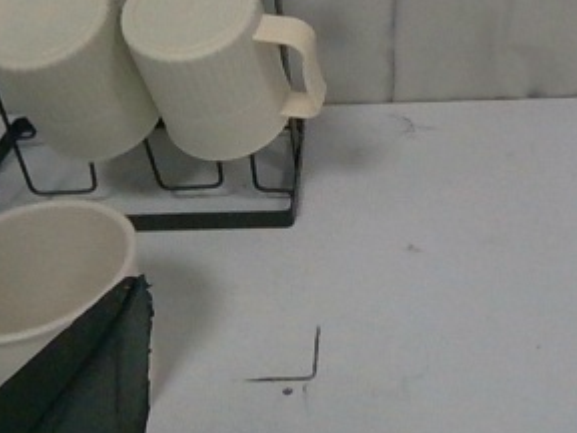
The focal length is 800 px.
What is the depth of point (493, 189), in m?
0.544
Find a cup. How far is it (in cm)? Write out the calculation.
Pixel: (203, 41)
Edges: (149, 88), (296, 18)
Apparent size = √((296 - 149)² + (88 - 18)²) = 163 px
True size ≈ 8.8 cm
Depth = focal length × true size / apparent size = 800 × 8.8 / 163 = 43.2 cm
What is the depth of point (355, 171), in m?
0.566
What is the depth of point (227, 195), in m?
0.534
